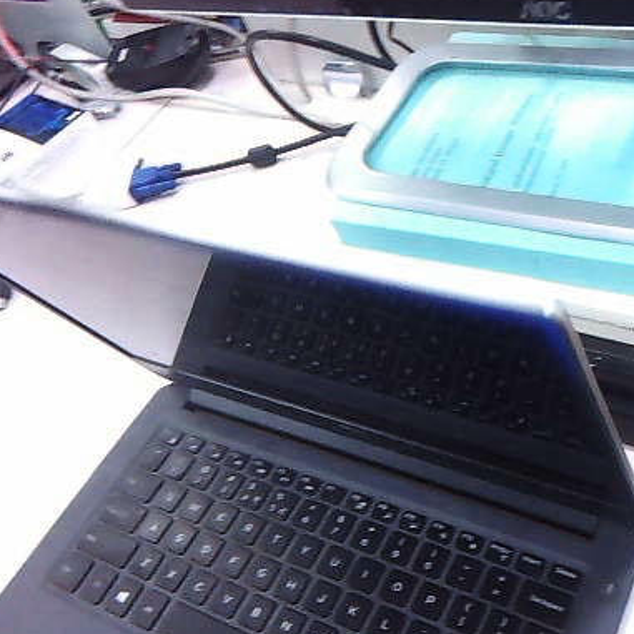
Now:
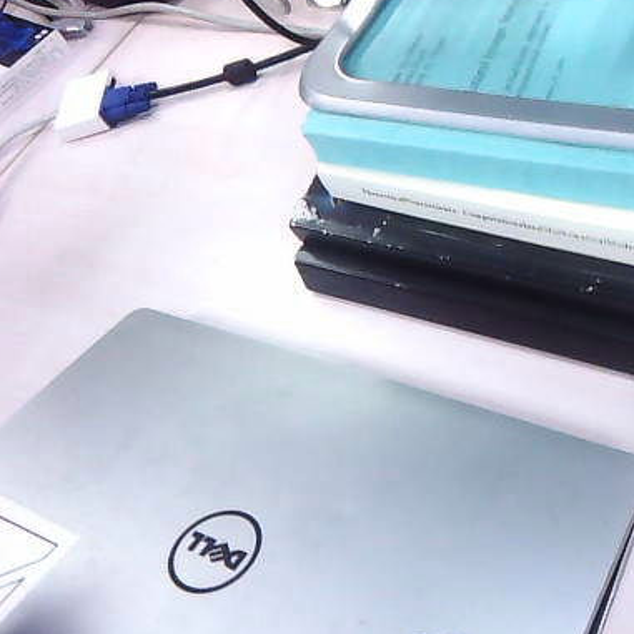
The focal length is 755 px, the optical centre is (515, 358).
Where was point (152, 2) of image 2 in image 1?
[179, 88]
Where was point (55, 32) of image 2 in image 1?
[86, 113]
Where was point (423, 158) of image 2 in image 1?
[439, 245]
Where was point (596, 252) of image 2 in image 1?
[597, 332]
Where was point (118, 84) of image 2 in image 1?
[146, 164]
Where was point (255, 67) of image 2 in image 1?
[276, 151]
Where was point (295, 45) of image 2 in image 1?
[314, 133]
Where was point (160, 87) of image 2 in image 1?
[185, 167]
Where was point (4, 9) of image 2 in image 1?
[36, 90]
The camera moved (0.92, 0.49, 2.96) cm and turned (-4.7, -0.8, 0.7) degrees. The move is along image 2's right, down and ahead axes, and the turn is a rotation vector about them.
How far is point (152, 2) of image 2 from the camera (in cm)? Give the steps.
In image 1: (179, 88)
Lens distortion: small
Corrected for the turn = (179, 88) rotated by (4.7, 0.8, -0.7) degrees = (177, 22)
Disparity in x = 177 - 152 = 25 px
Pixels from centre = 177 - 515 = -338 px
Depth = (focal length × move right - pixels from centre × move ahead) / disparity = (755 × 0.92 - (-338) × 2.96) / 25 = (694.6 - (-1000.48)) / 25 = 1695.08 / 25 = 67.8 cm
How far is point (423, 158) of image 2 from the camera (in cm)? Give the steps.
In image 1: (439, 245)
Lens distortion: small
Corrected for the turn = (439, 245) rotated by (4.7, 0.8, -0.7) degrees = (447, 182)
Disparity in x = 447 - 423 = 24 px
Pixels from centre = 447 - 515 = -68 px
Depth = (focal length × move right - pixels from centre × move ahead) / disparity = (755 × 0.92 - (-68) × 2.96) / 24 = (694.6 - (-201.28)) / 24 = 895.88 / 24 = 37.3 cm
